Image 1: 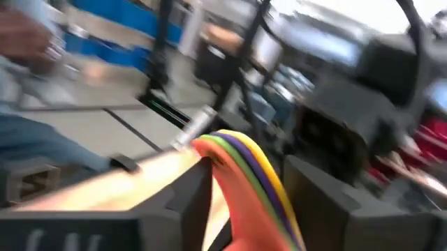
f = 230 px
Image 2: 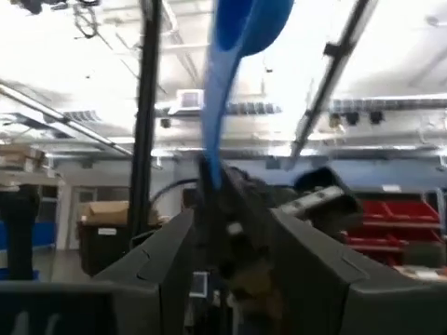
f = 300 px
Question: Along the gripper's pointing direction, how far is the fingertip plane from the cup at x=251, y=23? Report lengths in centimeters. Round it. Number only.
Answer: 4

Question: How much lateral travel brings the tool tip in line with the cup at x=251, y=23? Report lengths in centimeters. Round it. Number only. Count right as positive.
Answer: +1

